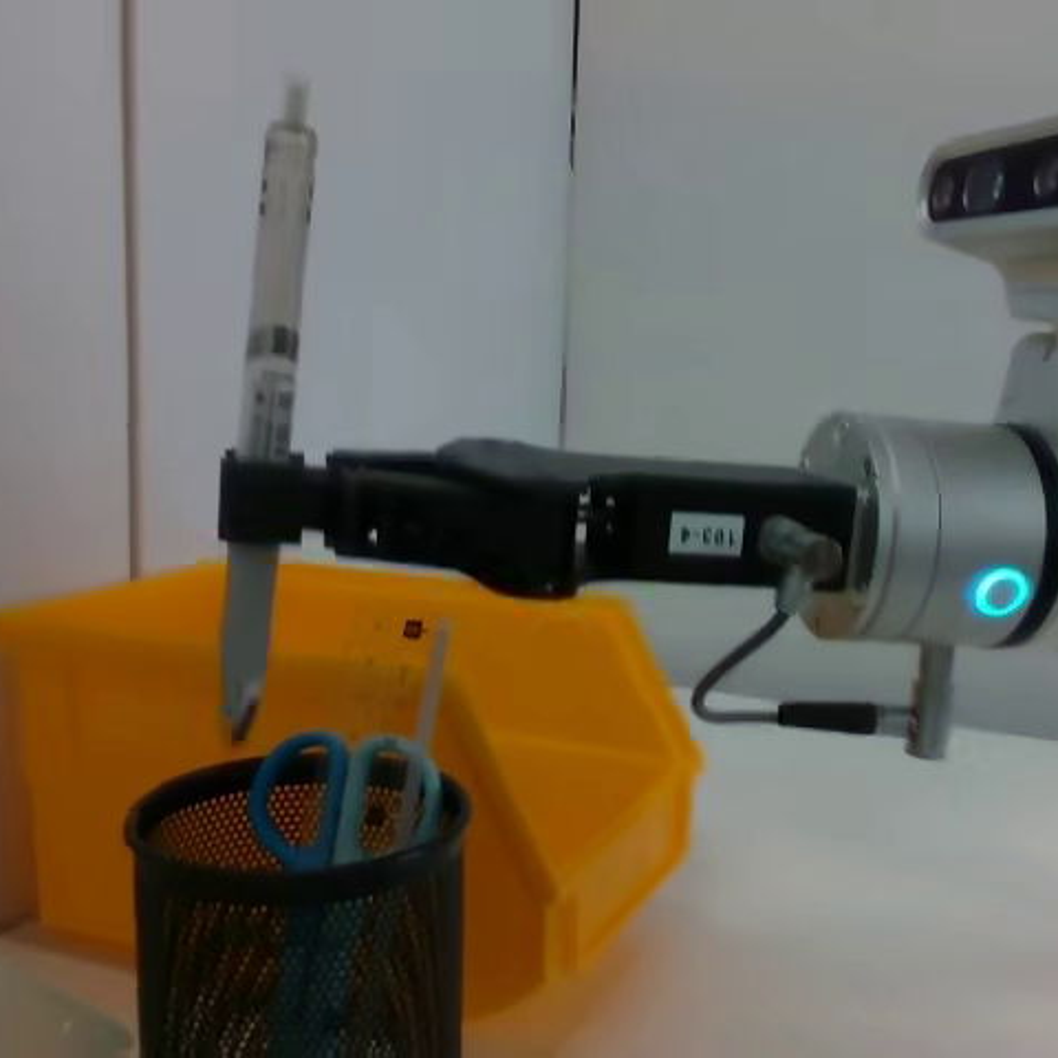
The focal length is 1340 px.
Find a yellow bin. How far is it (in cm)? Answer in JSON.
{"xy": [563, 728], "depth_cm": 53.0}
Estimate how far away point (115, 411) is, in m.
0.518
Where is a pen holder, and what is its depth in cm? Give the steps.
Position in the image: (263, 957)
Edges: (135, 908), (461, 908)
Apparent size = 461 − 135 = 326 px
Actual size ≈ 7.4 cm
Depth = focal length × actual size ÷ apparent size = 1340 × 7.4 ÷ 326 = 30.4 cm
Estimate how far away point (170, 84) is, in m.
0.523
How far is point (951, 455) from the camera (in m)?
0.333
